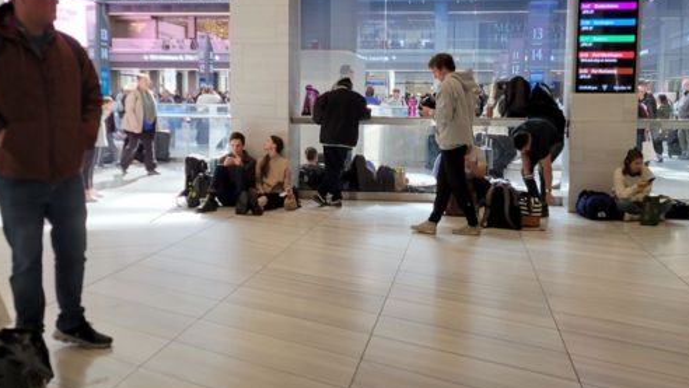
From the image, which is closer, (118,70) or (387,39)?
(387,39)

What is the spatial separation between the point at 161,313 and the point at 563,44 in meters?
7.66

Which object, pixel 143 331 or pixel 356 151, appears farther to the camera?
pixel 356 151

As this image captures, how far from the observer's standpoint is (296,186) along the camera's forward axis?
411 inches

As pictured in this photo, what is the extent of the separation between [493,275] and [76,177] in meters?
3.29

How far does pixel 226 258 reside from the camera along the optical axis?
6.48 meters

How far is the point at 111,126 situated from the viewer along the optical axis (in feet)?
50.1

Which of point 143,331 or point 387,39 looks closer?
point 143,331

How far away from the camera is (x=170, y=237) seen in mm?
7504

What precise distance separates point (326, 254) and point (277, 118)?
13.0 feet

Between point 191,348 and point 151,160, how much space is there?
10.1m

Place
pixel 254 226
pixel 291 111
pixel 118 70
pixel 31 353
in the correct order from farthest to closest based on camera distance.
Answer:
pixel 118 70 > pixel 291 111 > pixel 254 226 > pixel 31 353

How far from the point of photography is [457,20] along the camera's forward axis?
36.7 feet

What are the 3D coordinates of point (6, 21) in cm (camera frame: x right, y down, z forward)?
(-154, -79, 358)

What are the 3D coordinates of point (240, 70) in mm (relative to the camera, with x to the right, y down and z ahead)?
(-1392, -1648, 10392)

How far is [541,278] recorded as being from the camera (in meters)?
5.86

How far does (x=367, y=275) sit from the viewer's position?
590cm

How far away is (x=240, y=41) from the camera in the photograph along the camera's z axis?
1036 cm

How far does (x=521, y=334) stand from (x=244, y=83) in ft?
22.3

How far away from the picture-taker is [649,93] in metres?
10.1

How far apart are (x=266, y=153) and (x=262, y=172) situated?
28 cm

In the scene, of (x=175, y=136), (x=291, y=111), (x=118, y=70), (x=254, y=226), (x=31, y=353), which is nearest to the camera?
(x=31, y=353)

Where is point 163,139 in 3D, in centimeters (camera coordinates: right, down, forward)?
(-378, -114, 1627)
